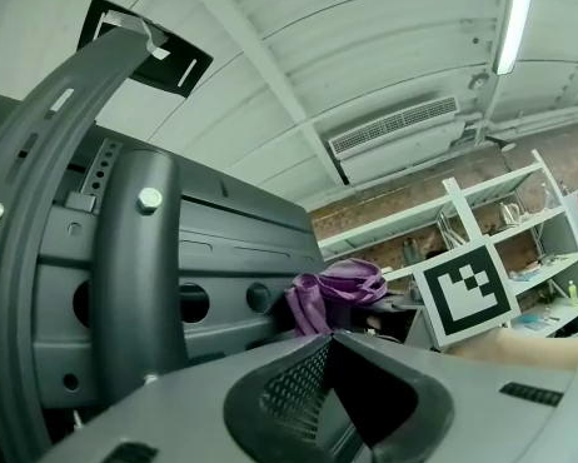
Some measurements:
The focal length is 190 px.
Query: At what distance from the camera does point (474, 167) appear?
[A] 152 centimeters
[B] 79 centimeters
Result: [A] 152 centimeters
Query: Point (219, 81) or point (293, 172), which one's closer?
[A] point (293, 172)
[B] point (219, 81)
Result: [B] point (219, 81)
Query: I need to know which of point (179, 209) and point (412, 86) is farther from the camera.
[A] point (412, 86)
[B] point (179, 209)
Result: [A] point (412, 86)
Query: What's the range from the camera to point (310, 148)?
[A] 118 centimeters
[B] 192 centimeters
Result: [B] 192 centimeters
Query: Guess how far point (428, 98) is from the lens.
[A] 238 centimeters
[B] 73 centimeters
[C] 428 centimeters
[D] 132 centimeters
Result: [D] 132 centimeters
Query: How far off is point (179, 209) from point (474, 167)?
[A] 31 centimeters
[B] 131 centimeters
[C] 63 centimeters
[D] 272 centimeters
Result: [D] 272 centimeters
